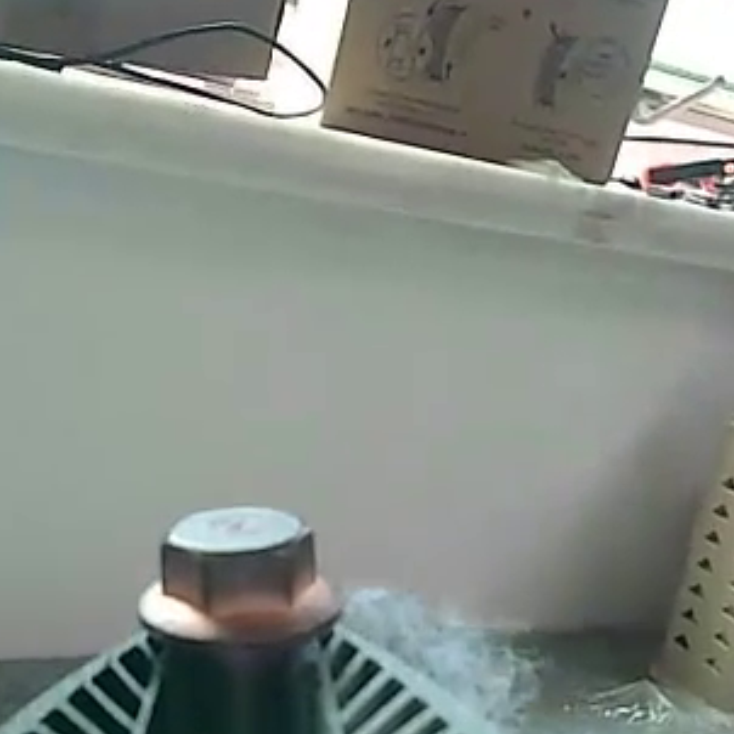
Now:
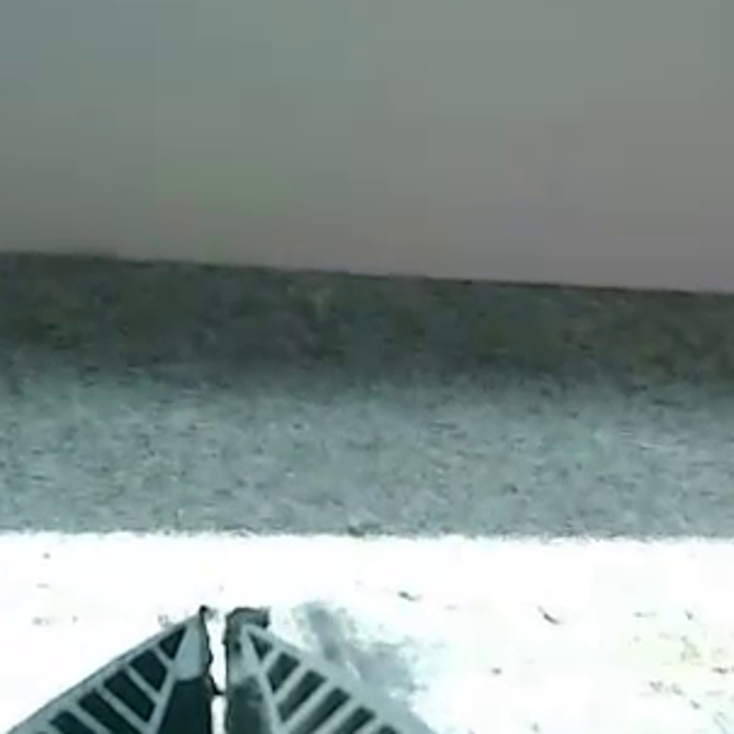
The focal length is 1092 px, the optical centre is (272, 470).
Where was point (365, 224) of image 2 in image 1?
[6, 617]
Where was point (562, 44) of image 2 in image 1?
[163, 461]
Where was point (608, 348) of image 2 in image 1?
hidden
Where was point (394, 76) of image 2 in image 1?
[21, 493]
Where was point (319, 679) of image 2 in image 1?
on the gripper
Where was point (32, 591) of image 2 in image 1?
out of view
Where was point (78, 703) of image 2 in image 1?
on the gripper
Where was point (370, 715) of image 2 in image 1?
on the gripper
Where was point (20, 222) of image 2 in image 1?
out of view
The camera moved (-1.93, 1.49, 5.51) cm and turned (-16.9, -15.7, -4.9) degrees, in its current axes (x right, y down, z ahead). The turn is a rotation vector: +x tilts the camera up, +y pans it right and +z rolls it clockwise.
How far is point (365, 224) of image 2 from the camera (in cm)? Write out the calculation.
Same point in image 1: (6, 617)
Lens distortion: small
Corrected for the turn = (6, 617) rotated by (16.9, 15.7, 4.9) degrees = (314, 281)
Shift in y = 281 − 224 = 57 px
Pixels from centre = 281 − 470 = -189 px
Depth = (focal length × move down − pixels from centre × move ahead) ÷ shift = (1092 × 1.49 − (-189) × 5.51) ÷ 57 = (1627.08 − (-1041.39)) ÷ 57 = 2668.47 ÷ 57 = 46.8 cm
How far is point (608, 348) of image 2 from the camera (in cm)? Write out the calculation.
Same point in image 1: hidden, so can't triangulate
Estimated depth ≈ 46.6 cm
